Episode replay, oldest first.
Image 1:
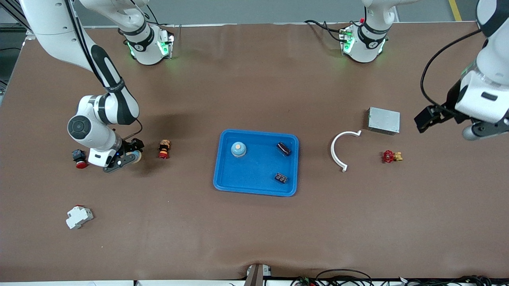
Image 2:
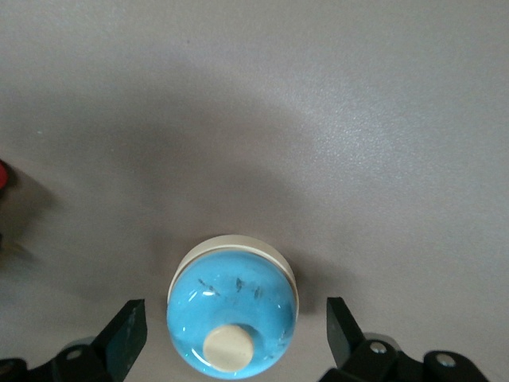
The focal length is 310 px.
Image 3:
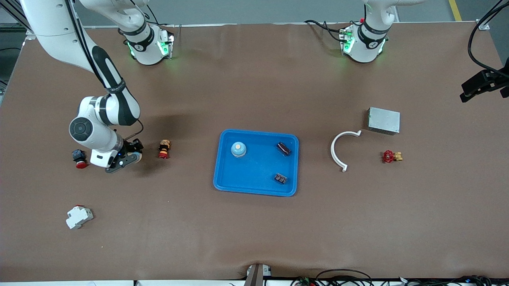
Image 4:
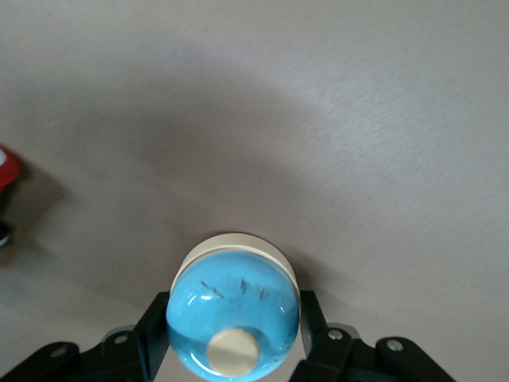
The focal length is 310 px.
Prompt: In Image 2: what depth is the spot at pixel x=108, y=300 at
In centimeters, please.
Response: 15.7

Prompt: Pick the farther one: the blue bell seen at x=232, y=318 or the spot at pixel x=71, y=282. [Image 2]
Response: spot at pixel x=71, y=282

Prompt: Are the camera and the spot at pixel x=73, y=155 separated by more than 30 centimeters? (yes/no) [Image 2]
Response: No.

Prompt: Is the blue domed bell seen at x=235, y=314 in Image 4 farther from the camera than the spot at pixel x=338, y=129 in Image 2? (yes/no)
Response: No.

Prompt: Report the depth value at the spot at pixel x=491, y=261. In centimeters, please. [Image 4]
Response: 14.9

